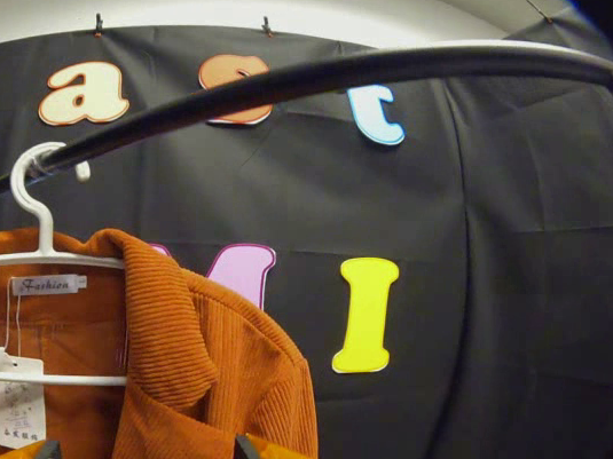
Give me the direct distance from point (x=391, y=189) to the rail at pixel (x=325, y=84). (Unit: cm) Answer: 92.1 cm
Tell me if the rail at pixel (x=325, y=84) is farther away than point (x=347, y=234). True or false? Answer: false
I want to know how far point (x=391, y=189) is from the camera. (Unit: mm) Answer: 1049 mm
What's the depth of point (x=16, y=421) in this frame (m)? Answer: 0.179 m
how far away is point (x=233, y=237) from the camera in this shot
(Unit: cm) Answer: 83.6 cm
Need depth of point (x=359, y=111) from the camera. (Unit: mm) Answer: 1103 mm
